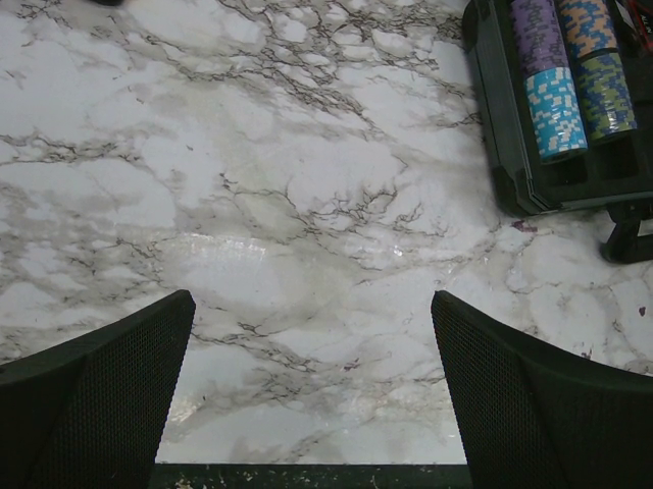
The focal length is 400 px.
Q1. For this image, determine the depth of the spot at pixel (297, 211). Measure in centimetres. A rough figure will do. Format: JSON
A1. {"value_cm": 33}

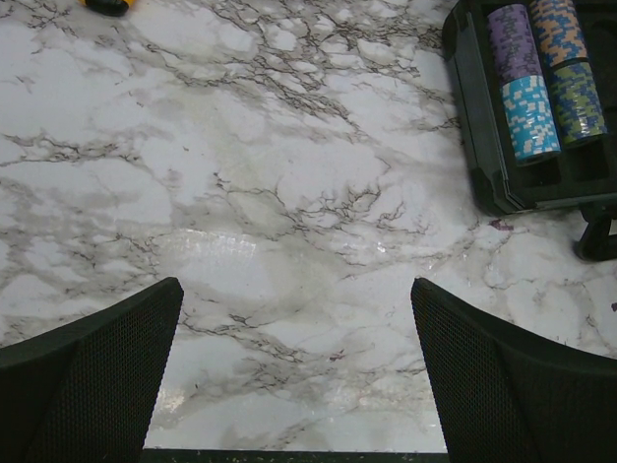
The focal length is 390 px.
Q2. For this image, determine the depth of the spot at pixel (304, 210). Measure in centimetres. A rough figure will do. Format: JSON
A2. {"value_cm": 34}

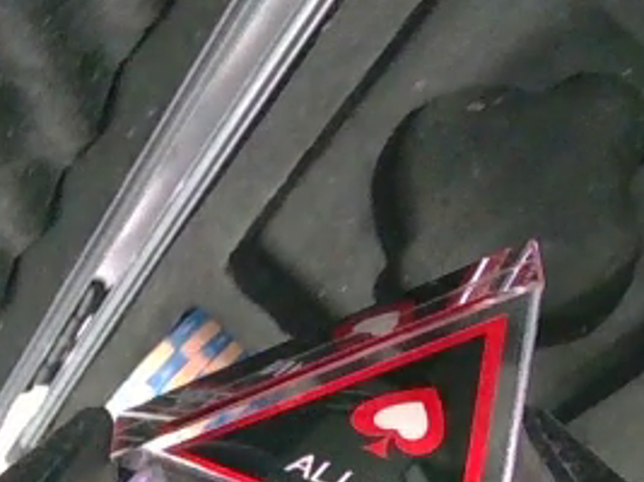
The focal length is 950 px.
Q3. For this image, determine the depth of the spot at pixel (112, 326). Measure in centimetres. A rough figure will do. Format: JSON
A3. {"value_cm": 21}

